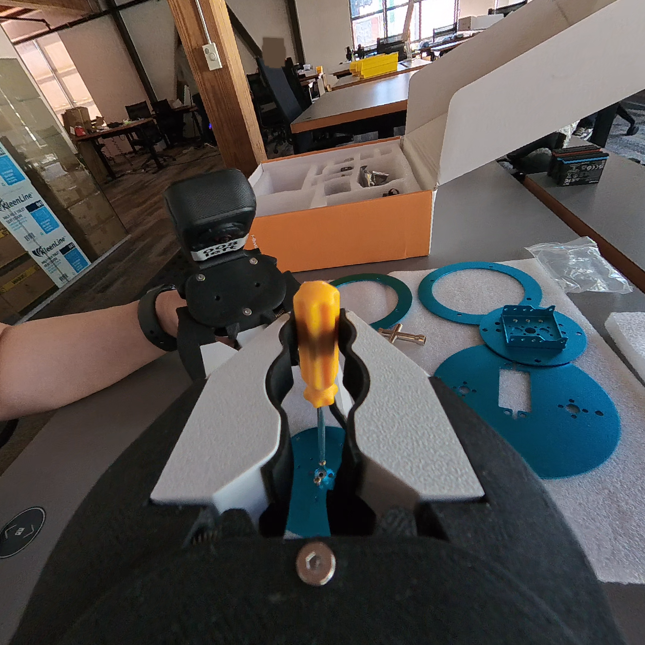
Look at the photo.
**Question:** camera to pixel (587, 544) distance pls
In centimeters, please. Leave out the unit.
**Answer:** 16.2

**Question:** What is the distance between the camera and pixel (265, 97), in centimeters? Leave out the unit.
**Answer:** 463.1

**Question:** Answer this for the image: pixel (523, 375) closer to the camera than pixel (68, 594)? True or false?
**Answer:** false

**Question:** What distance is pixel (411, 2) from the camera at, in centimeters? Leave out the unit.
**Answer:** 297.3

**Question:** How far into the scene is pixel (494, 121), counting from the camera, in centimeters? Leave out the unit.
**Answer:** 34.1

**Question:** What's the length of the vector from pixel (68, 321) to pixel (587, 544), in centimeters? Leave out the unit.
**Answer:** 44.9

